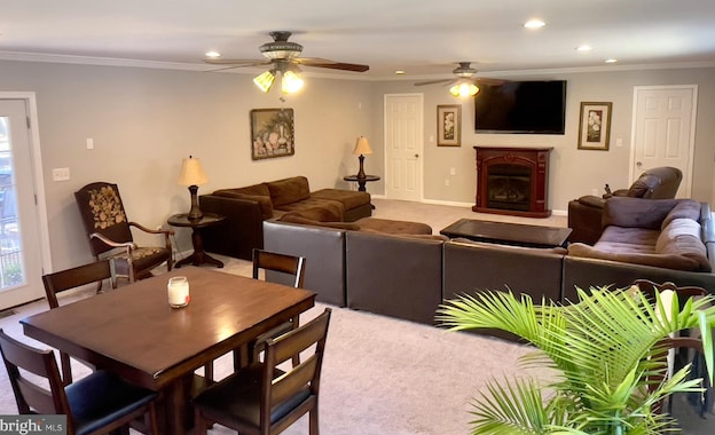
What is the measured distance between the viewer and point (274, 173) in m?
8.10

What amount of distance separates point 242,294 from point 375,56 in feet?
12.0

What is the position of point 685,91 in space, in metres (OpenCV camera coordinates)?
(4.50, -1.74, 7.64)

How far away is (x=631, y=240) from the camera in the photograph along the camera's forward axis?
549 cm

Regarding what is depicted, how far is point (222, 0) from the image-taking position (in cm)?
279

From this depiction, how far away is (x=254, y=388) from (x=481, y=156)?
7.25 meters

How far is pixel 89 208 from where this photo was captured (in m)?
5.41

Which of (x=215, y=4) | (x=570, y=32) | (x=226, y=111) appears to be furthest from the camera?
(x=226, y=111)

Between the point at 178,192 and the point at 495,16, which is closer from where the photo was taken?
the point at 495,16

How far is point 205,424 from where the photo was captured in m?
2.55

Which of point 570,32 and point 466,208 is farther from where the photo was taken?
point 466,208

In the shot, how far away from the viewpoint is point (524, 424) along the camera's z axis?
168 centimetres

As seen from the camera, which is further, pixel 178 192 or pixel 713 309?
pixel 178 192

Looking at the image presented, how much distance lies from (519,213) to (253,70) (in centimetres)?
461

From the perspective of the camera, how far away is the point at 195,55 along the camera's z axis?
5.57 metres

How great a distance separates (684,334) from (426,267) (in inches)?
72.8

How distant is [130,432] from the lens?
3.04m

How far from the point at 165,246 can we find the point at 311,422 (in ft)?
13.0

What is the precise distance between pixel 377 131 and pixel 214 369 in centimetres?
720

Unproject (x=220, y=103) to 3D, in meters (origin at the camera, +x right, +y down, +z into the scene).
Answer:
(-1.73, -1.44, 7.10)

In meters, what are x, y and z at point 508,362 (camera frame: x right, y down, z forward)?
(1.05, 1.01, 3.88)

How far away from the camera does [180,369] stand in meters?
2.22

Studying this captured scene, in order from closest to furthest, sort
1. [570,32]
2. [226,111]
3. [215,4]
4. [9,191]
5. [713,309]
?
[713,309] → [215,4] → [570,32] → [9,191] → [226,111]
